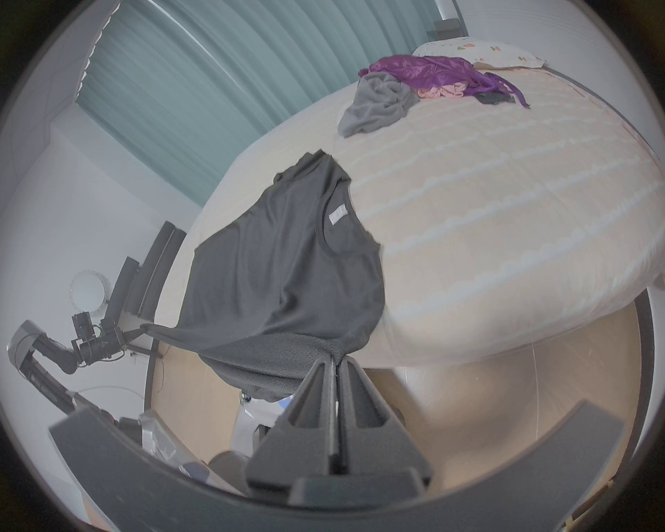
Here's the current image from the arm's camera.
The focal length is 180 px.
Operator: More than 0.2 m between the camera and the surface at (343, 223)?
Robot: yes
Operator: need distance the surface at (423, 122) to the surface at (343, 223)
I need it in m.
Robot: I get 0.313 m.
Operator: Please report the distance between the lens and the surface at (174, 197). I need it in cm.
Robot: Close to 188.8 cm.
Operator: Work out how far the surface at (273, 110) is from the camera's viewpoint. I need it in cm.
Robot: Close to 120.8 cm.
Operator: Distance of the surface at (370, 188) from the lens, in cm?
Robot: About 28.3 cm from the camera.
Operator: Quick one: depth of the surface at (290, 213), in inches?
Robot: Roughly 14.0 in.
